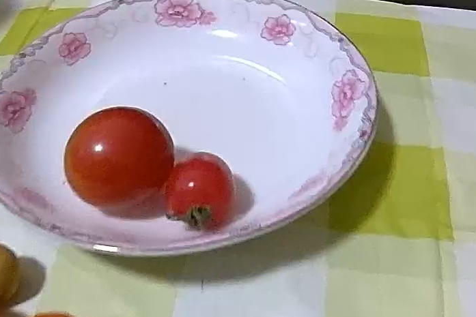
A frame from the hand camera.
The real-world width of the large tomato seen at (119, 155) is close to 4 centimetres.
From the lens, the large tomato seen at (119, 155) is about 19 centimetres away.
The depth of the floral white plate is 26 centimetres.
